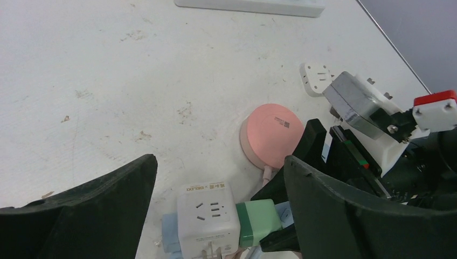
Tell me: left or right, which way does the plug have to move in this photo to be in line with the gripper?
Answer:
left
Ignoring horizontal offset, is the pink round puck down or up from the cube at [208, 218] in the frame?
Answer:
up
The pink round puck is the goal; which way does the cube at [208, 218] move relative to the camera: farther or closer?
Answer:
farther
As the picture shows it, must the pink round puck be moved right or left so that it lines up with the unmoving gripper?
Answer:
left
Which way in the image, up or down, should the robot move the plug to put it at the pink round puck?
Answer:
up
